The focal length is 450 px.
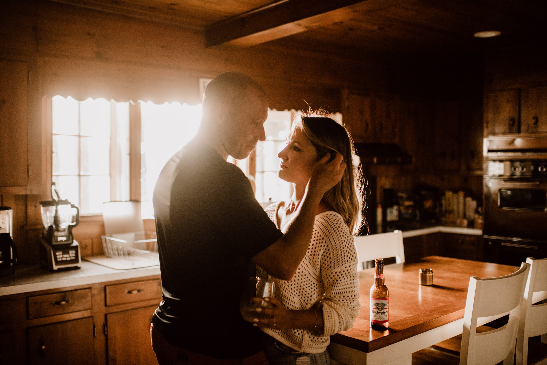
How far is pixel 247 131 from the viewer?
4.12ft

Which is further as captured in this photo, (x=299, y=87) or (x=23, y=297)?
(x=299, y=87)

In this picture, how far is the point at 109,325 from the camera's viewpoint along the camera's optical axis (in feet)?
8.59

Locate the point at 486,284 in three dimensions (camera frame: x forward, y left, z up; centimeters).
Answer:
(152, -72, -35)

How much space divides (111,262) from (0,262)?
2.07ft

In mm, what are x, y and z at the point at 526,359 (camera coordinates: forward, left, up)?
(1914, -1079, -753)

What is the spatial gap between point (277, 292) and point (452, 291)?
3.65 ft

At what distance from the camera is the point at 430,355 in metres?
2.09

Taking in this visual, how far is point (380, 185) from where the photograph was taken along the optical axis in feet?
15.7

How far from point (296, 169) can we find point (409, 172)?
373 cm

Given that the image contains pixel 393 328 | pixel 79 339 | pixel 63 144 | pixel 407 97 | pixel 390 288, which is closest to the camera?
pixel 393 328

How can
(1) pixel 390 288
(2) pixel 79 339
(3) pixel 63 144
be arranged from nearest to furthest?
(1) pixel 390 288 < (2) pixel 79 339 < (3) pixel 63 144

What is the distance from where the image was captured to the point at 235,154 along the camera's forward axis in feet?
4.16

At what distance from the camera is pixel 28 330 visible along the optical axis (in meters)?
2.36

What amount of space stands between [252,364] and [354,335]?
1.30 ft

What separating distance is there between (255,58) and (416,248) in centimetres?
242

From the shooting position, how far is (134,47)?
3.11 metres

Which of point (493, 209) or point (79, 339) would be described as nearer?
point (79, 339)

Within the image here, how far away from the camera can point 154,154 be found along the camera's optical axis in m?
3.49

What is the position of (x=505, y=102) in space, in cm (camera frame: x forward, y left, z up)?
(415, -214, 74)

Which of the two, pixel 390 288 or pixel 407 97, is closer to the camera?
pixel 390 288

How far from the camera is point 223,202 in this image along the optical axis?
3.57 ft

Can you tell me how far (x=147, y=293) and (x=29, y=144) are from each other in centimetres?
114
